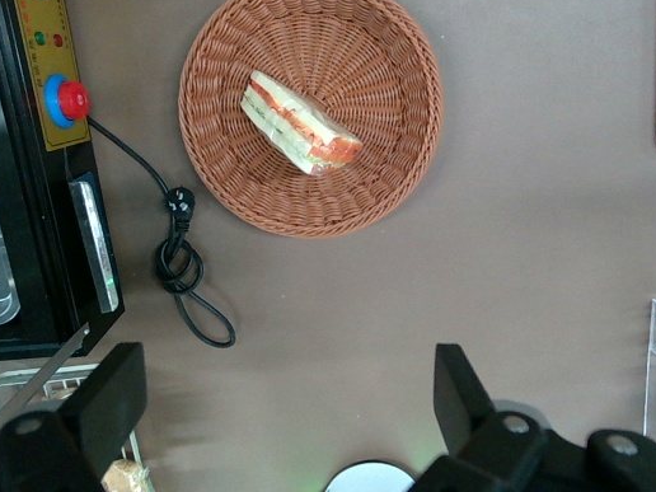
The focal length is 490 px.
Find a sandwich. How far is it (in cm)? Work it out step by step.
Location: (299, 125)
Edge pixels: (277, 149), (311, 105)
Apparent size = sqrt((311 - 277)**2 + (149 - 105)**2) = 56 px
True size ~ 5.8 cm
Depth = focal length * true size / apparent size = 490 * 5.8 / 56 = 50.8 cm
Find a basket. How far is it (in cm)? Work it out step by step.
Location: (365, 23)
Edge pixels: (178, 104), (441, 104)
Apparent size = 441 - 178 = 263 px
True size ~ 28.9 cm
Depth = focal length * true size / apparent size = 490 * 28.9 / 263 = 53.8 cm
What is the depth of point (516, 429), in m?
0.101
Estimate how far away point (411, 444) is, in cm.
71.6
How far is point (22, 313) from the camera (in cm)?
51.5
